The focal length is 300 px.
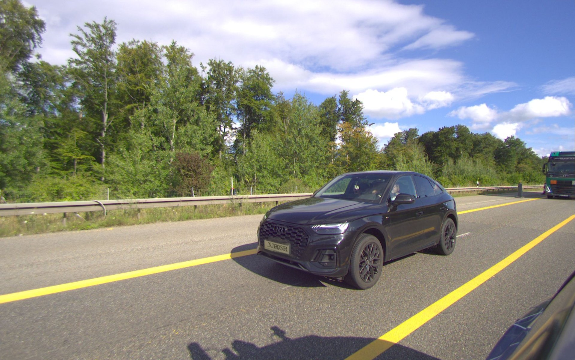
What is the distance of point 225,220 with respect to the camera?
10.1 metres

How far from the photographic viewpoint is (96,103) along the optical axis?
4672cm

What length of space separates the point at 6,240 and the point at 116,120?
49.6m

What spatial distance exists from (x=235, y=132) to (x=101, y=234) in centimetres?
6075

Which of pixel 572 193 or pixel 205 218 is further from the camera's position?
pixel 572 193

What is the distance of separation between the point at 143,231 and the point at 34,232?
276 centimetres

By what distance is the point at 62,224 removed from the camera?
855 centimetres

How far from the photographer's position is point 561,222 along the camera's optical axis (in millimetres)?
10322

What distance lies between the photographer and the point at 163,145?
21.5 meters

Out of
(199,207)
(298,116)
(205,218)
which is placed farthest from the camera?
(298,116)

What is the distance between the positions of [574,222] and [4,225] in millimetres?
17816

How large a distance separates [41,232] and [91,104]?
48910 millimetres

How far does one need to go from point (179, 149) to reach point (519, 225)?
1794 cm

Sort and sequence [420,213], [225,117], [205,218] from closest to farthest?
[420,213]
[205,218]
[225,117]

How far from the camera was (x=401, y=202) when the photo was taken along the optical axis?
4691mm

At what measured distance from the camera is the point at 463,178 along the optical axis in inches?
2248

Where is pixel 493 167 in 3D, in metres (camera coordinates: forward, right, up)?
(70.91, 50.00, 2.02)

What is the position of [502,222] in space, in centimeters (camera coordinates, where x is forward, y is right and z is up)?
(1017, 748, -152)

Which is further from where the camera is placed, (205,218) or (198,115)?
(198,115)

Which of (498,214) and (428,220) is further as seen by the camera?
(498,214)

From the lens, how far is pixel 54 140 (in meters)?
48.5

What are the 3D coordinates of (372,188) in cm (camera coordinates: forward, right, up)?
(633, 189, -24)

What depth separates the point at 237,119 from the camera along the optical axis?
226 feet
